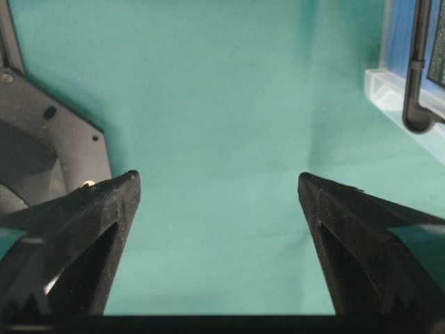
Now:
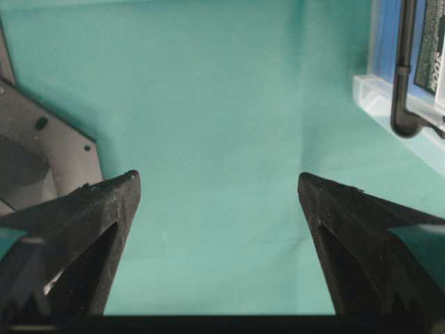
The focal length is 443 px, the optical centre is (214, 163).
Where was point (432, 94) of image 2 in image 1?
[444, 89]
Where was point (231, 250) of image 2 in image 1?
[237, 244]
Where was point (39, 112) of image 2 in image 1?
[48, 101]
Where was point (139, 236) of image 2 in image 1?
[145, 227]
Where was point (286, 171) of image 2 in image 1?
[294, 165]
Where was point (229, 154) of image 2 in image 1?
[237, 147]
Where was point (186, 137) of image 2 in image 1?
[194, 129]
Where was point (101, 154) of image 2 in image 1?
[110, 144]
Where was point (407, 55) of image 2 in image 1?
[421, 49]
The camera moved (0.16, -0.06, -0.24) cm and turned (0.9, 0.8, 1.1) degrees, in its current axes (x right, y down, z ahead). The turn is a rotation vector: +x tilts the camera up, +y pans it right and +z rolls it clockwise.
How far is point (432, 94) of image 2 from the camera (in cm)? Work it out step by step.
In image 1: (444, 89)
Lens distortion: small
With the camera's turn undone = (444, 89) rotated by (-0.9, -0.8, -1.1) degrees = (434, 92)
Disparity in x = 434 - 432 = 2 px, too small to triangulate
Depth ≈ 29.9 cm
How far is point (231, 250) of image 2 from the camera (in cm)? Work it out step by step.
In image 1: (237, 244)
Lens distortion: small
With the camera's turn undone = (237, 244) rotated by (-0.9, -0.8, -1.1) degrees = (232, 251)
Disparity in x = 232 - 231 = 1 px, too small to triangulate
Depth ≈ 46.2 cm
